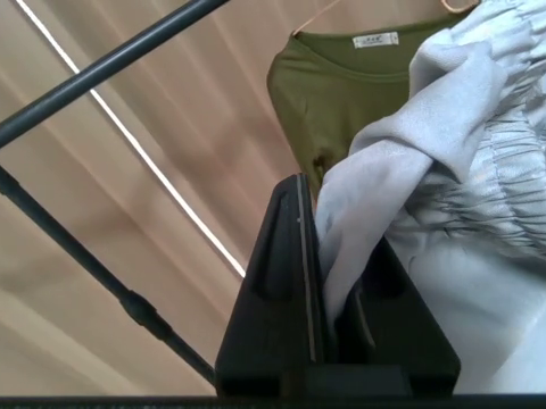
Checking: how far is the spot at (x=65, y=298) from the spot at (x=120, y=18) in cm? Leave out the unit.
55.8
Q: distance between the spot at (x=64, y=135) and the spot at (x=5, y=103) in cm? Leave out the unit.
9.3
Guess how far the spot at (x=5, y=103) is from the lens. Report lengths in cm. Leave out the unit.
60.5
